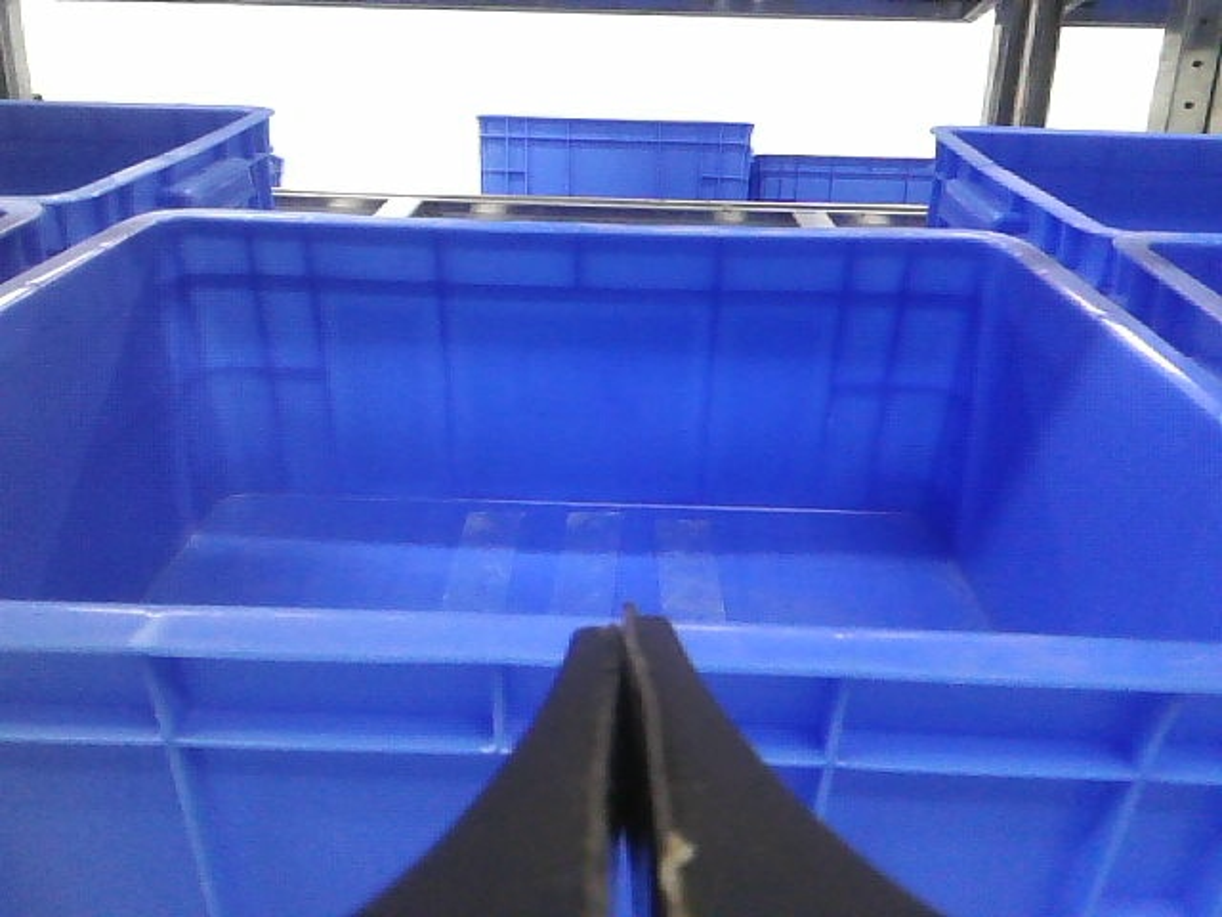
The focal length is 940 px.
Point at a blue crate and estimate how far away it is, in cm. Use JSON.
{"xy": [562, 157], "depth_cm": 132.7}
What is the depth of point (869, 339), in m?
0.479
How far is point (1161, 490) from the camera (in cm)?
31.6
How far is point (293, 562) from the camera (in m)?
0.479
